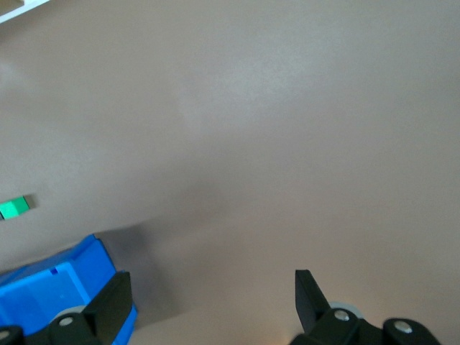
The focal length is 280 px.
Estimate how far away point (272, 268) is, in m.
0.695
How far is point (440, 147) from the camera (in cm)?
63.2
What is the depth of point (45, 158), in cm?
63.0
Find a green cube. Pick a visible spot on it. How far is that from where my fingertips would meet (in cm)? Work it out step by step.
Where the fingertips would meet: at (213, 274), depth ~ 16.4 cm
Green cube: at (14, 208), depth ~ 61.9 cm
Ahead = object depth - fingertip depth = 61.9 - 16.4 = 45.5 cm
Right of the fingertips ~ -47.7 cm
Down from the fingertips ~ 1.9 cm
Straight-line distance = sqrt(ahead**2 + right**2 + down**2) = sqrt(45.5**2 + (-47.7)**2 + 1.9**2) = 65.9 cm
